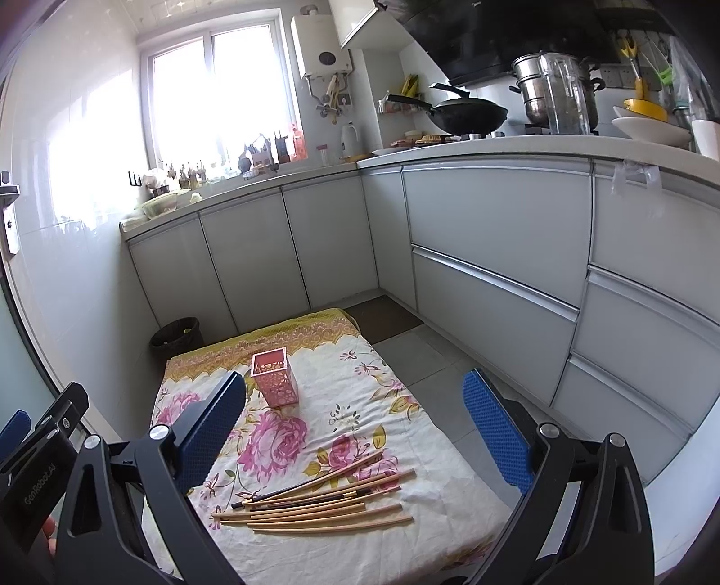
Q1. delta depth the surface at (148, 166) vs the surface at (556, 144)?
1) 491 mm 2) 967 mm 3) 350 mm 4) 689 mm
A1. 2

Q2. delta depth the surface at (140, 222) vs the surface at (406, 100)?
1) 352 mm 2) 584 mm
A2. 1

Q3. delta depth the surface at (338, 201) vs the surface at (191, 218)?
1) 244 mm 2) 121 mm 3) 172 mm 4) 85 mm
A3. 1

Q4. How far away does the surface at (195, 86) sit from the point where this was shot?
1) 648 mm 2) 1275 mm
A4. 2

